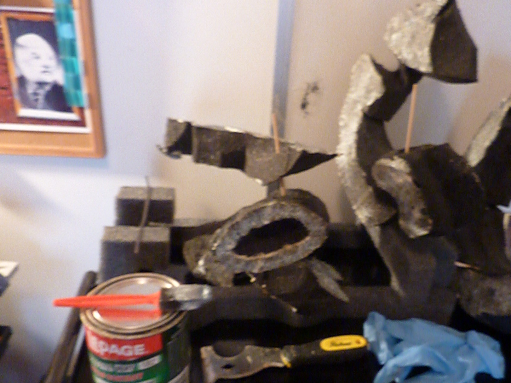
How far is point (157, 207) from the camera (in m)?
0.77
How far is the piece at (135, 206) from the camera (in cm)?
79.4
